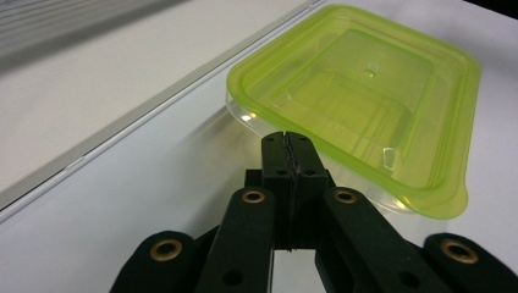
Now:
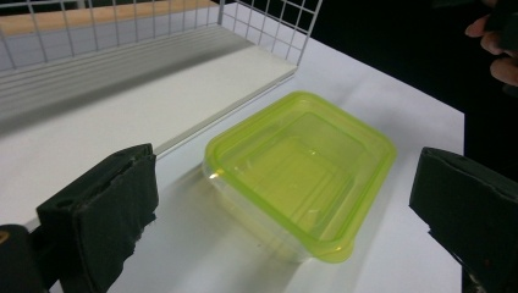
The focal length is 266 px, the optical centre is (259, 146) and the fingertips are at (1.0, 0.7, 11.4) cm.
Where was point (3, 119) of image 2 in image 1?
[2, 55]
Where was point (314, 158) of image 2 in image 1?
[361, 90]
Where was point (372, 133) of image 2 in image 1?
[440, 46]
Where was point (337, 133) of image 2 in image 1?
[392, 52]
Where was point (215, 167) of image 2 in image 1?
[247, 103]
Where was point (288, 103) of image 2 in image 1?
[324, 19]
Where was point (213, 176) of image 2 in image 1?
[246, 116]
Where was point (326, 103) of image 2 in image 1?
[372, 15]
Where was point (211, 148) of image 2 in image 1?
[235, 79]
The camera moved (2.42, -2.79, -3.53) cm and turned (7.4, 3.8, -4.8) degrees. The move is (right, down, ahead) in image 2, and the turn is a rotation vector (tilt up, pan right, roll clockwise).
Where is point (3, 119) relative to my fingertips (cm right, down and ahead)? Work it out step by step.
In image 1: (2, 55)
Lens distortion: small
With the camera's turn undone = (2, 55) rotated by (-7.4, -3.8, 4.8) degrees = (-15, 65)
Parallax in y = 65 - 119 = -54 px
Pixels from centre = 65 - 146 = -81 px
Depth = (focal length × move down - pixels from centre × move ahead) / parallax = (266 × (-2.79) - (-81) × (-3.53)) / (-54) = (-742.14 - 285.93) / (-54) = -1028.07 / (-54) = 19.0 cm
Right of the camera ≈ -18.5 cm
Down from the camera ≈ -2.0 cm
From the fingertips = (right, down, depth) - fingertips = (-18.5, -2.0, 19.0) - (1.0, 0.7, 11.4) = (-19.5, -2.7, 7.6) cm
Would closing now pinch that exact spot? no
